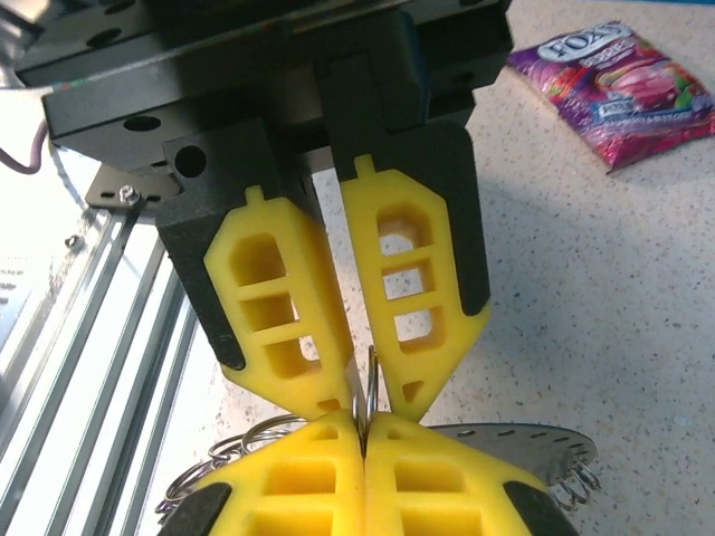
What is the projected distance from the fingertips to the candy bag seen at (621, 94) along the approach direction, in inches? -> Roughly 12.4 inches.
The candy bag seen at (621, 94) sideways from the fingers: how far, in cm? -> Right: 21.2 centimeters.
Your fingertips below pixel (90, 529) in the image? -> No.
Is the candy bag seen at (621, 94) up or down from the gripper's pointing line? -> Up.
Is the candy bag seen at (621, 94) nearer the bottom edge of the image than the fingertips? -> No.
